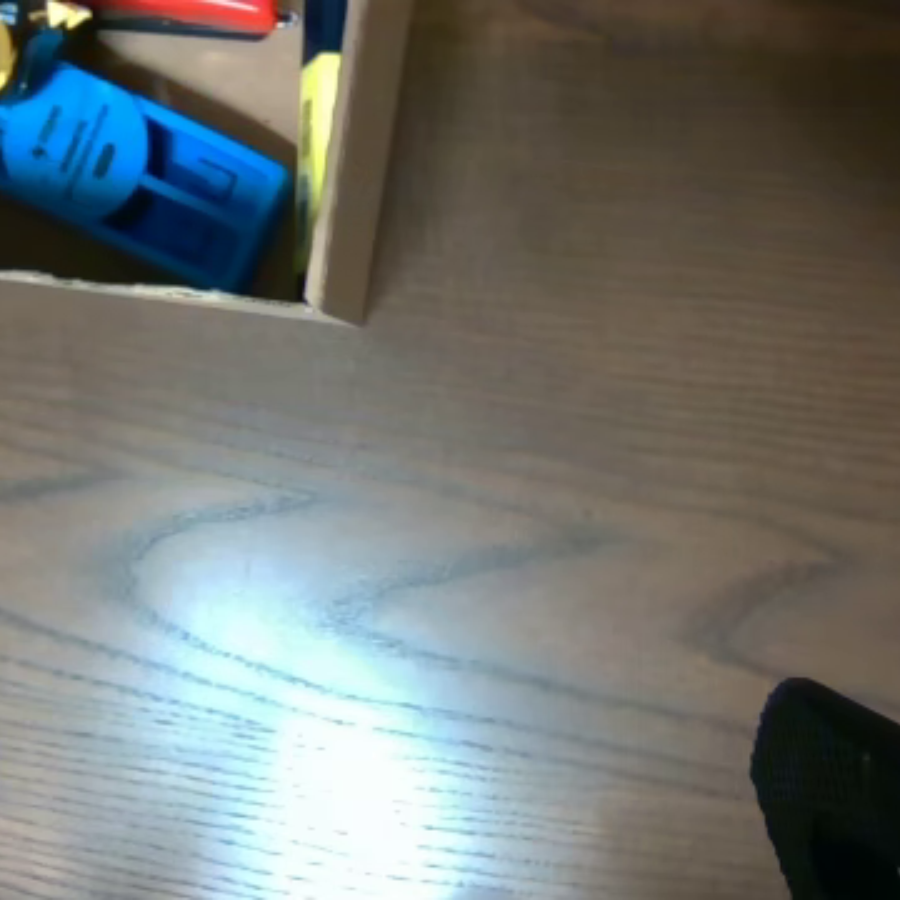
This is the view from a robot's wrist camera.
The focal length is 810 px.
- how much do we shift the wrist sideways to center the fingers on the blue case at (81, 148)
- left by 0.102 metres
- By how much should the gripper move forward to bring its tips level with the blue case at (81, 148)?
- approx. 0.231 metres
